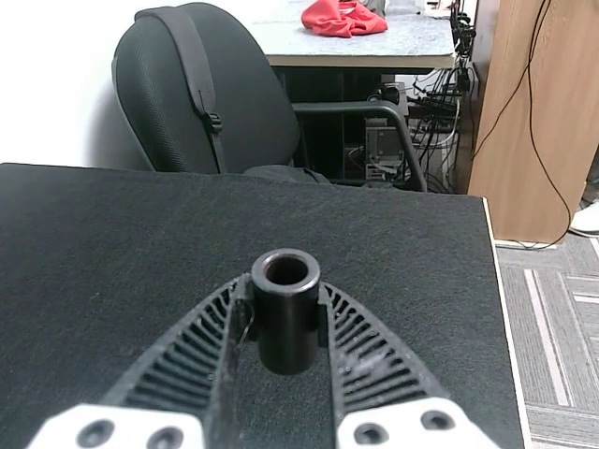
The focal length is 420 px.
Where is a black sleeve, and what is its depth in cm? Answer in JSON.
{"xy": [285, 313], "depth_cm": 11.9}
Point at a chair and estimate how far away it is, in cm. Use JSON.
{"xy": [202, 90], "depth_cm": 77.2}
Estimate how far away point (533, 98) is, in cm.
111.3
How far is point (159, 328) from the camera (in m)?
0.324
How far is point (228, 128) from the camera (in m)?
0.842
